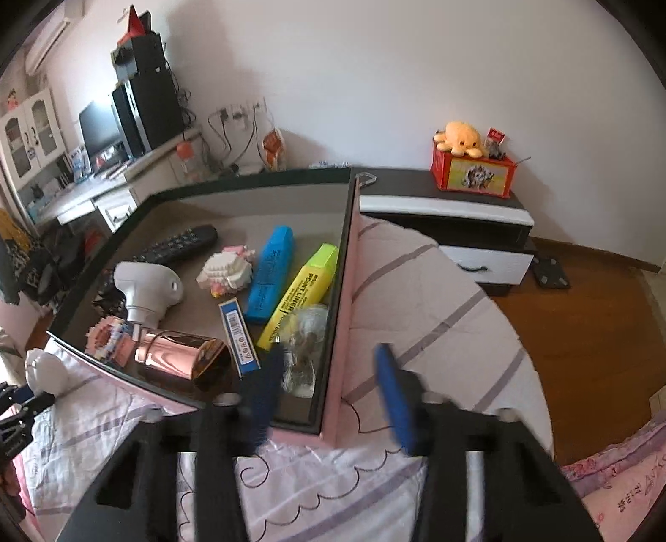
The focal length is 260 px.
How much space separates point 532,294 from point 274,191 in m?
1.271

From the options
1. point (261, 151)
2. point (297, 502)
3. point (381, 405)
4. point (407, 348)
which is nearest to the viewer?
point (297, 502)

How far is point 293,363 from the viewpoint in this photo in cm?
15.2

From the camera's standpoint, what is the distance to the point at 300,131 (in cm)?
103.5

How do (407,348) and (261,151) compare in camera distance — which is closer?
(407,348)

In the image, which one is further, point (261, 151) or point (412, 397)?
point (261, 151)

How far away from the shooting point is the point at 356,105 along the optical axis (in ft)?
3.022

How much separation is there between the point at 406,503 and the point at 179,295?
0.753 ft

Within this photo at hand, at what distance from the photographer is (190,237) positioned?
24.9 centimetres

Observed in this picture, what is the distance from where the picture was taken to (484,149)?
2.672 feet

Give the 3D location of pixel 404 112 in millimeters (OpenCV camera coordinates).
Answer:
(297, -660, 909)

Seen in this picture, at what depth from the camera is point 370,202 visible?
0.886m

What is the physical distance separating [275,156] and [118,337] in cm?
102.6

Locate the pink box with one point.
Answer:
[340, 334]

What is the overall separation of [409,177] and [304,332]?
1.015m

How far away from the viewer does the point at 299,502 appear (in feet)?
0.324

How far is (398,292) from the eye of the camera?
0.645 ft

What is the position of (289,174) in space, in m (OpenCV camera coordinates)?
(-0.044, -0.100, 0.255)
